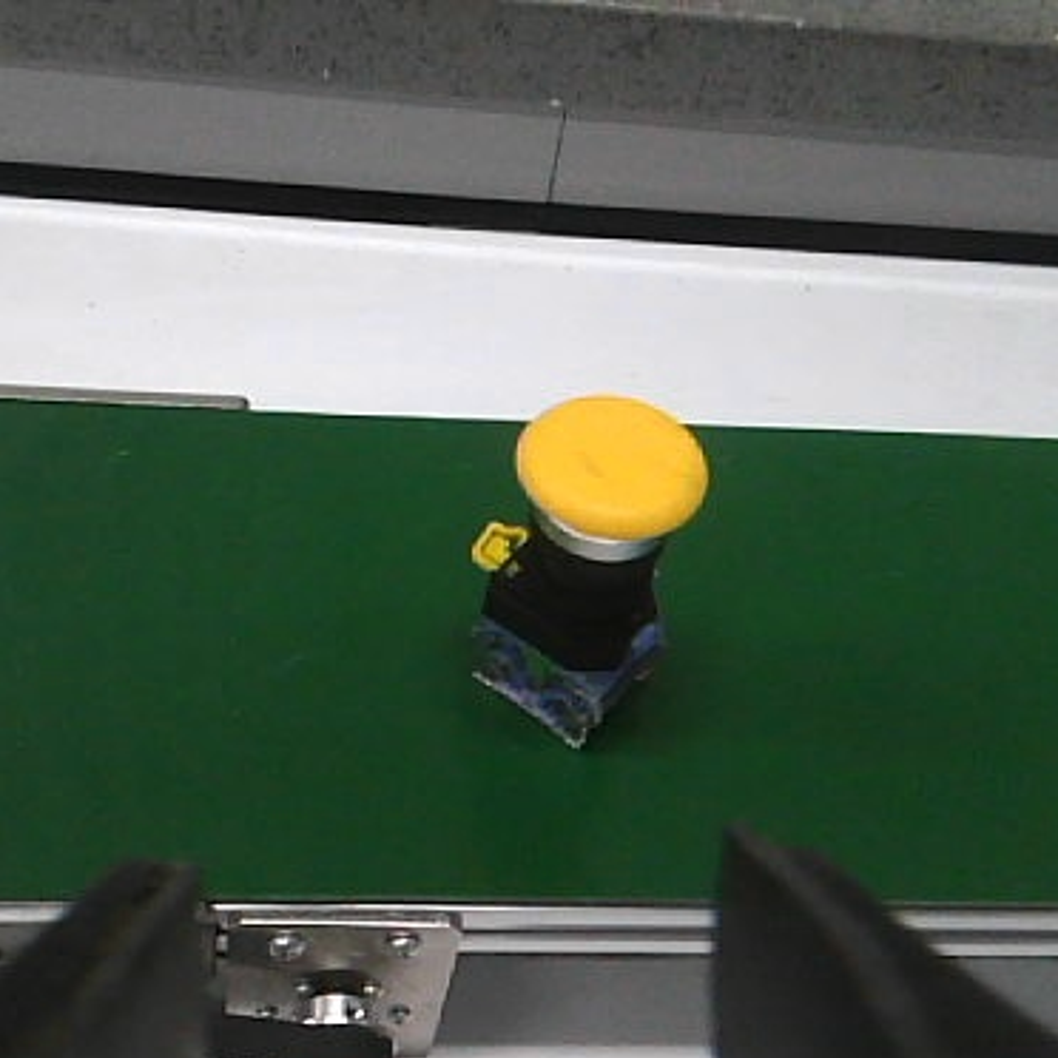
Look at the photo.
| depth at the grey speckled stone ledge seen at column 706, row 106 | 51.4 cm |
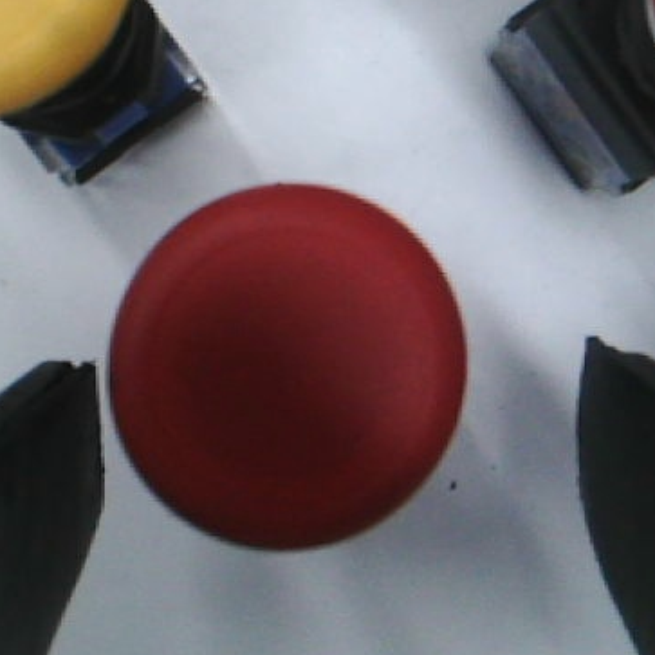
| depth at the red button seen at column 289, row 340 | 9.3 cm |
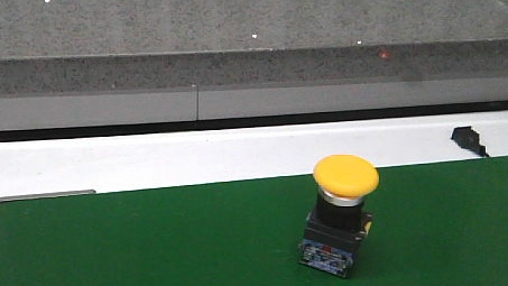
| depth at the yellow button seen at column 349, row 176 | 32.8 cm |
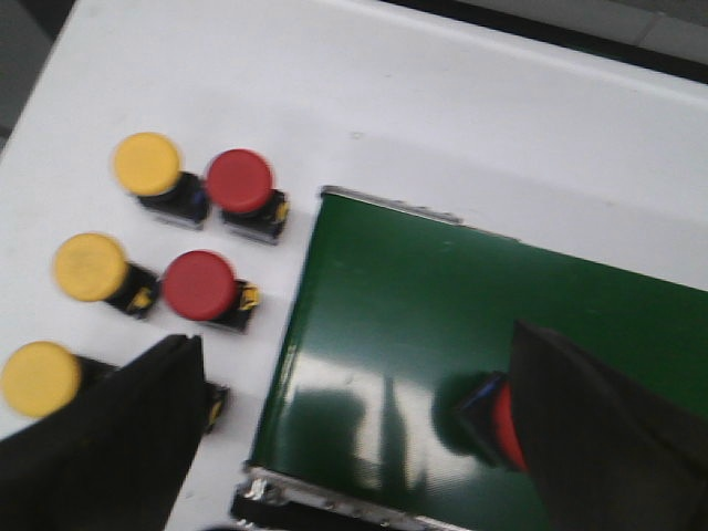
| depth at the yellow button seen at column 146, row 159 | 29.8 cm |
